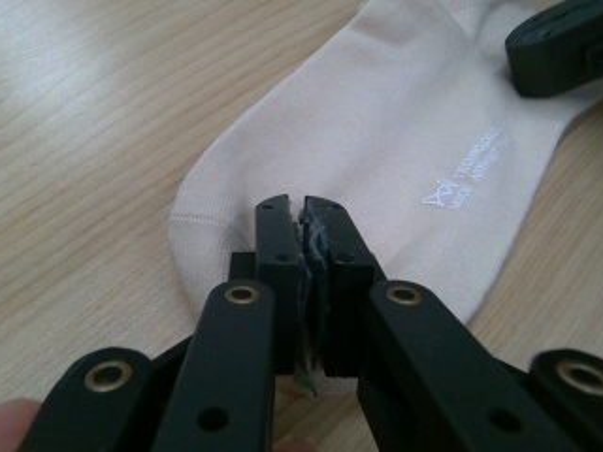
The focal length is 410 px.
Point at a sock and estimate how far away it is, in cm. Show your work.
Location: (383, 142)
Edges: (261, 100), (509, 248)
Size in pixels = √((509 − 261)² + (248 − 100)²) = 289 px
Actual size ≈ 8.8 cm
Distance = focal length × actual size ÷ size in pixels = 410 × 8.8 ÷ 289 = 12.5 cm
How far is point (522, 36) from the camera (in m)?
0.145
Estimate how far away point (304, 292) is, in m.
0.083
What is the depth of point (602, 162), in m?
0.140
